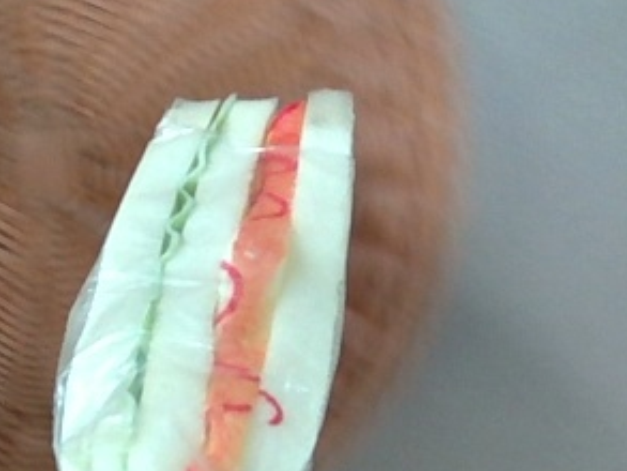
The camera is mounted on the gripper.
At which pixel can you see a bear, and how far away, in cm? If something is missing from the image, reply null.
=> null
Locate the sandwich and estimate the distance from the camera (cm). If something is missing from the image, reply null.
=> (210,354), 14cm
